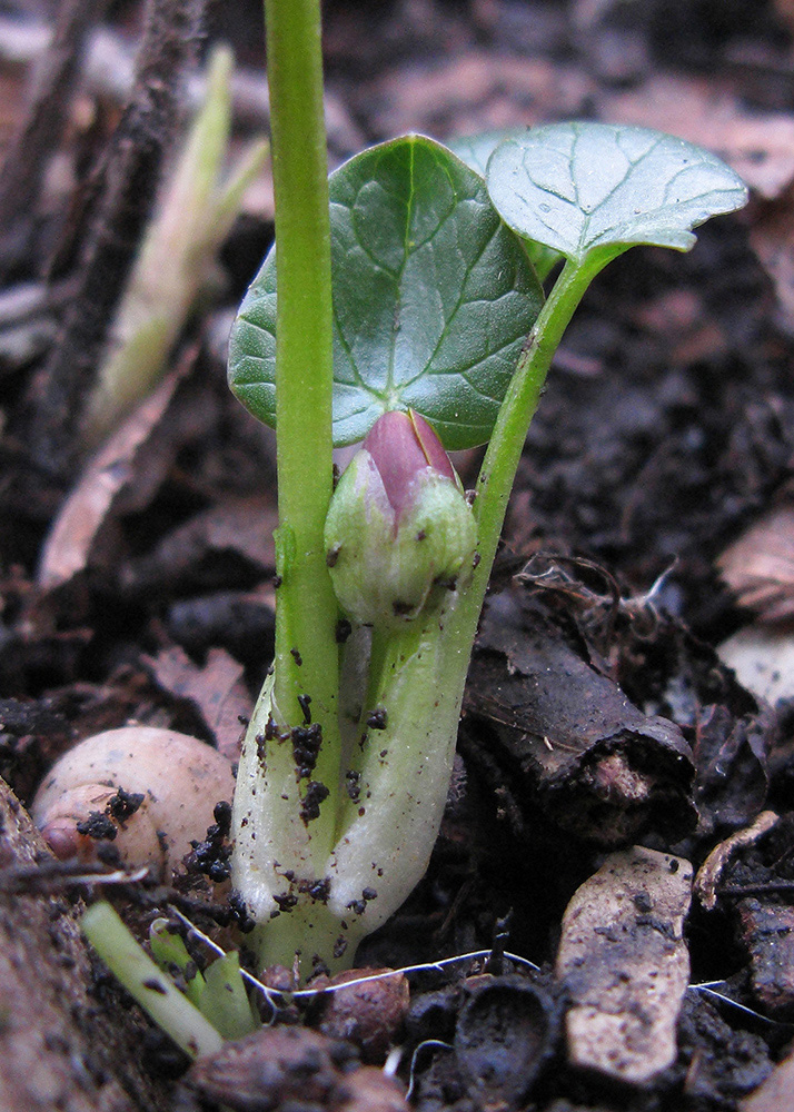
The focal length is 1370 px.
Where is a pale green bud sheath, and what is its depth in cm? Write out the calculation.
Pixel: (398, 526)
Edges: (385, 631), (412, 413)
Size in pixels = √((412 - 385)² + (631 - 413)²) = 220 px
Actual size ≈ 1.3 cm
Distance = focal length · actual size / size in pixels = 1370 · 1.3 / 220 = 8.1 cm
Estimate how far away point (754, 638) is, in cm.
11.5
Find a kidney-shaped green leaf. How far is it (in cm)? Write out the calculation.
Pixel: (407, 298)
Edges: (336, 443), (469, 169)
Size in pixels = √((469 - 336)² + (443 - 169)²) = 305 px
Actual size ≈ 2.1 cm
Distance = focal length · actual size / size in pixels = 1370 · 2.1 / 305 = 9.4 cm
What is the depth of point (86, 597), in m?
0.12
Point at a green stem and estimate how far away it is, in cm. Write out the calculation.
Pixel: (516, 433)
Edges: (453, 666), (573, 262)
Size in pixels = √((573 - 453)² + (666 - 262)²) = 421 px
Actual size ≈ 2.7 cm
Distance = focal length · actual size / size in pixels = 1370 · 2.7 / 421 = 8.8 cm
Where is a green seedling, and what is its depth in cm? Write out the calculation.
Pixel: (176, 254)
Edges: (99, 440), (229, 53)
Size in pixels = √((229 - 99)² + (440 - 53)²) = 408 px
Actual size ≈ 4.2 cm
Distance = focal length · actual size / size in pixels = 1370 · 4.2 / 408 = 14.1 cm
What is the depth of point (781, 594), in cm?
11.7
